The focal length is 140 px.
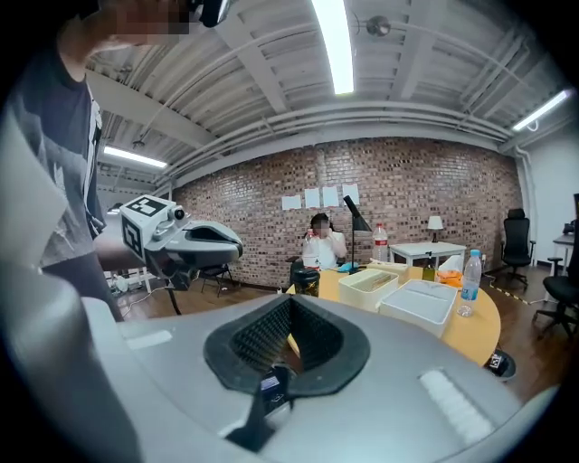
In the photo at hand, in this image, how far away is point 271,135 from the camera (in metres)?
1.867

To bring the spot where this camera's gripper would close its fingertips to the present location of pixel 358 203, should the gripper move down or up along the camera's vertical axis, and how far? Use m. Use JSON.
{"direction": "up", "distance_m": 0.381}

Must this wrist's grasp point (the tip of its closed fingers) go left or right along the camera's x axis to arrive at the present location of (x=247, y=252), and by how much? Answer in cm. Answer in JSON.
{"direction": "left", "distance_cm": 79.4}

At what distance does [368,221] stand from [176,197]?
14.635ft

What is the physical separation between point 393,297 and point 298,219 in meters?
1.728

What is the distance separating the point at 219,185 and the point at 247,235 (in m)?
1.217

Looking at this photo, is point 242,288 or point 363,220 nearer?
point 363,220

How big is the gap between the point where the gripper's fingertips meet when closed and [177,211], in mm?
209

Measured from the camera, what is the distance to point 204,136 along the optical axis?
1.957 metres

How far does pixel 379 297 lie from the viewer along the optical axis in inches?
14.11

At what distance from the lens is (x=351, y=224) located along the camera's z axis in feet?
5.914

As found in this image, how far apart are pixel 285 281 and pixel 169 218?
7.044ft

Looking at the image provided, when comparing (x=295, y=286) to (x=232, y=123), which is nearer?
(x=295, y=286)

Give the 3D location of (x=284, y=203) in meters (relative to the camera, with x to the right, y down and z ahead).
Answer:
(-0.124, -0.368, 2.098)

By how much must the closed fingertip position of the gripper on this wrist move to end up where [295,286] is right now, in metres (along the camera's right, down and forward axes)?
(0.016, 0.132, 0.302)

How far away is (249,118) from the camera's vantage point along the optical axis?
1.874 metres

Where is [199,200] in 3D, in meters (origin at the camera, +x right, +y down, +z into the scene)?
(-2.100, -0.615, 2.701)

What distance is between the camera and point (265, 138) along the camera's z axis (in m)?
2.139

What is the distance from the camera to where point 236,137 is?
2077mm

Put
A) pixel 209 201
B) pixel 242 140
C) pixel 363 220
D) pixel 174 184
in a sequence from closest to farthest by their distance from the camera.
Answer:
pixel 363 220 → pixel 242 140 → pixel 209 201 → pixel 174 184

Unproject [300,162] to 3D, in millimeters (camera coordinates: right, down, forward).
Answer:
(130, -1022, 2010)

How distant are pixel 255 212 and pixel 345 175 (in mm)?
1529

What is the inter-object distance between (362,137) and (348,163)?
49.9 centimetres

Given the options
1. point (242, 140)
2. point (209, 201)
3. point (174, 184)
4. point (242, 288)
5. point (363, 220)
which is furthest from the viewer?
point (174, 184)

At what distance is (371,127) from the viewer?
1.648 metres

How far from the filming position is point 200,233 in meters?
0.199

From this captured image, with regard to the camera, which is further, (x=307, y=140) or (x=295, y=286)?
(x=307, y=140)
